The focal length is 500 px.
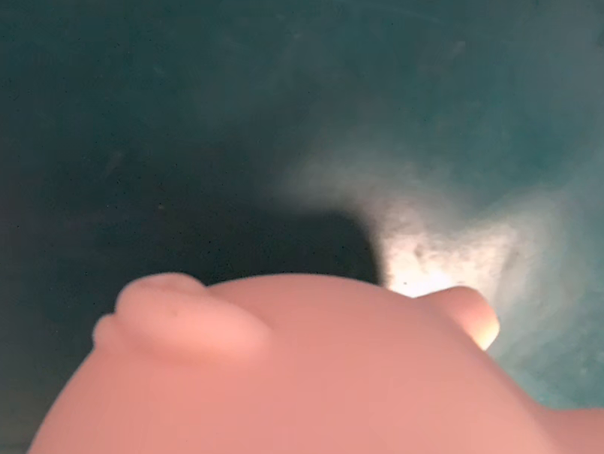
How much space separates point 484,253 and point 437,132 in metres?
0.039

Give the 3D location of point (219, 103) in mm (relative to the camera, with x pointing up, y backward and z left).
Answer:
(27, -123, 20)

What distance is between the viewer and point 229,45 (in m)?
0.120

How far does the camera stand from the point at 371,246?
5.63 inches

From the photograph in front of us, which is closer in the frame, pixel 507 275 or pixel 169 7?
pixel 169 7

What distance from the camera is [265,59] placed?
123 mm

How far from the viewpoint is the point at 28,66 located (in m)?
0.111

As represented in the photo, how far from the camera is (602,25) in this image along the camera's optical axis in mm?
142

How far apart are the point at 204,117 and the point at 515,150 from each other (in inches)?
3.42

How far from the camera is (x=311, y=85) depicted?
127 millimetres

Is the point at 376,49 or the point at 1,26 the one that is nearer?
the point at 1,26

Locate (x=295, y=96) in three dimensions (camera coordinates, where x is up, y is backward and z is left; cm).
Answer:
(2.9, -12.7, 0.2)

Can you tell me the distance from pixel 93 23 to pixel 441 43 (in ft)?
0.274

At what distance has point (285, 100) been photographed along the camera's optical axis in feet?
0.415

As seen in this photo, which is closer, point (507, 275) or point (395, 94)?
point (395, 94)

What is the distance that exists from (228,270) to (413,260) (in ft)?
0.177

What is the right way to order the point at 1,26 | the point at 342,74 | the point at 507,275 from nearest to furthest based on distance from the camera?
the point at 1,26 < the point at 342,74 < the point at 507,275

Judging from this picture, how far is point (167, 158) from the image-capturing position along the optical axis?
123 millimetres

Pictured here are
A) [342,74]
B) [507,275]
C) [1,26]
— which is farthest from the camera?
[507,275]

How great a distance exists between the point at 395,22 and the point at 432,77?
0.054ft

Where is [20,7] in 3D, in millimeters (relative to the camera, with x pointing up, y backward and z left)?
(43, -108, 59)

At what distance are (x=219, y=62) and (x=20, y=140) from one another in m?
0.048

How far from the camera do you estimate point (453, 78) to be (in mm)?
136
